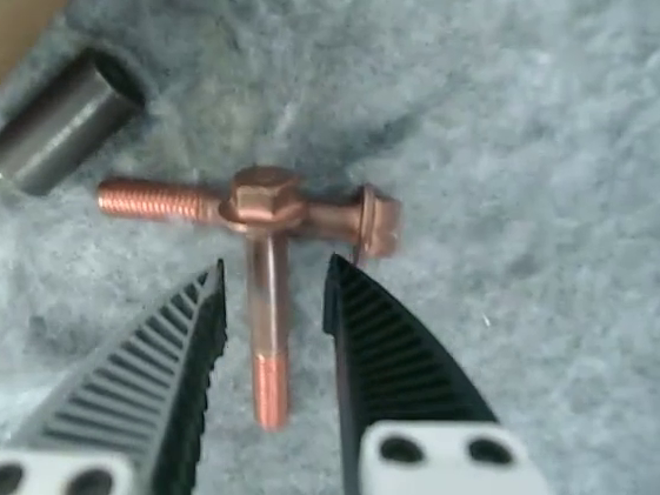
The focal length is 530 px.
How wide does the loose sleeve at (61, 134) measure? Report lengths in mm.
19 mm.
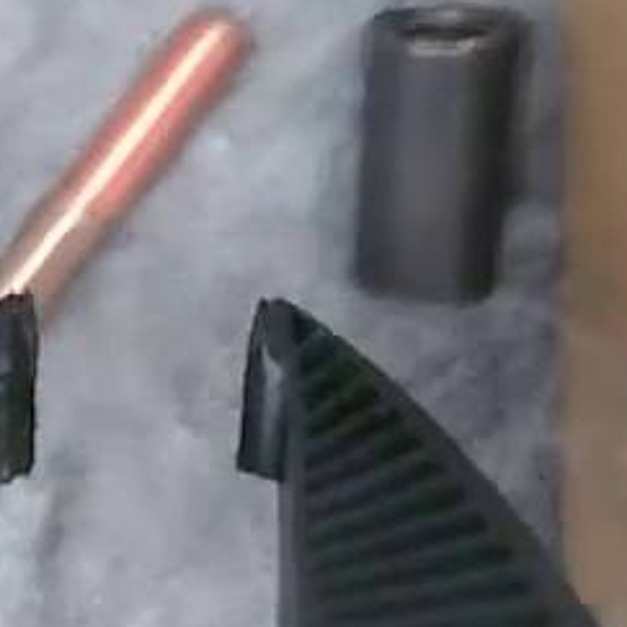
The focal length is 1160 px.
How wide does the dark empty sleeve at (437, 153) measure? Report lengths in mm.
19 mm.
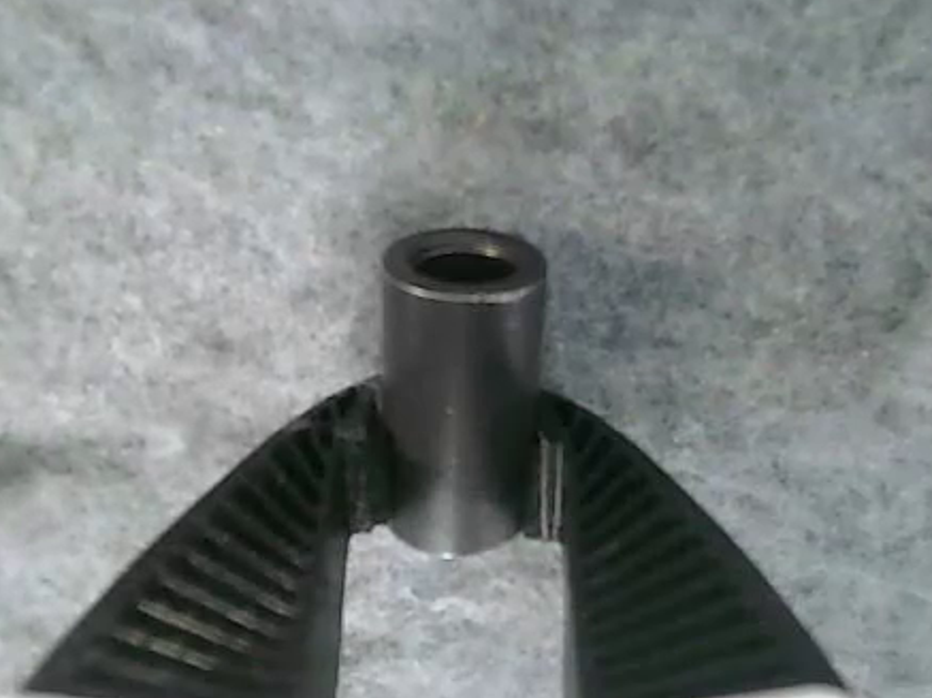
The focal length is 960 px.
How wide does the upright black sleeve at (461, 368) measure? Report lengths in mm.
18 mm.
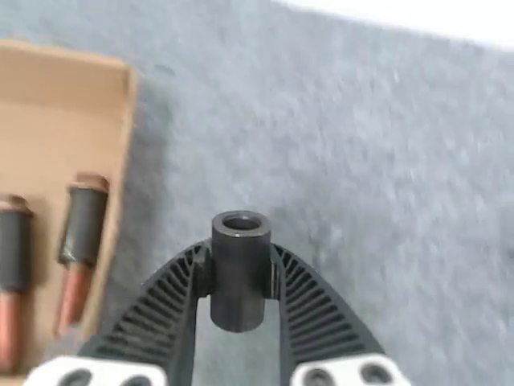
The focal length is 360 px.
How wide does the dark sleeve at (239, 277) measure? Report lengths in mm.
18 mm.
